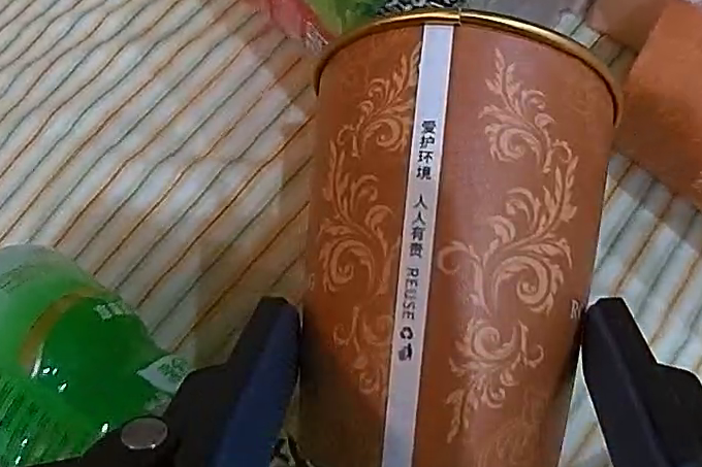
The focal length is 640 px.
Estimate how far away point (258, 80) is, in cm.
20.8
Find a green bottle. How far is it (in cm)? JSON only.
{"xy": [31, 359], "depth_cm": 10.2}
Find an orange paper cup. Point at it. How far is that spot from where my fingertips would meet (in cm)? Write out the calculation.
Where the fingertips would meet: at (444, 319), depth ≈ 12.9 cm
Orange paper cup: at (461, 131), depth ≈ 10.8 cm
Forward = object depth - fingertip depth = 10.8 - 12.9 = -2.1 cm
Right of the fingertips ≈ 0.3 cm
Down from the fingertips ≈ -3.9 cm
Straight-line distance = √(forward² + right² + down²) = √((-2.1)² + 0.3² + (-3.9)²) = 4.4 cm
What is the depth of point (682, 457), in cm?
7.0
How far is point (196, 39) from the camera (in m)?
0.21
